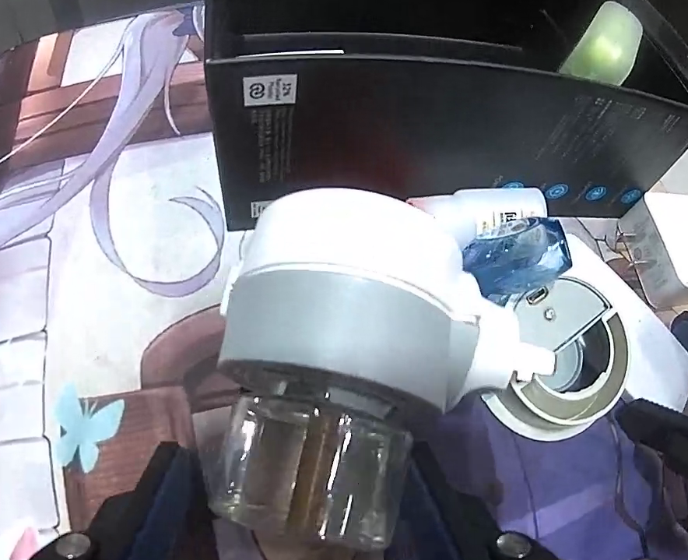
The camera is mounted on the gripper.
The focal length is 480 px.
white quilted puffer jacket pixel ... Not in this picture
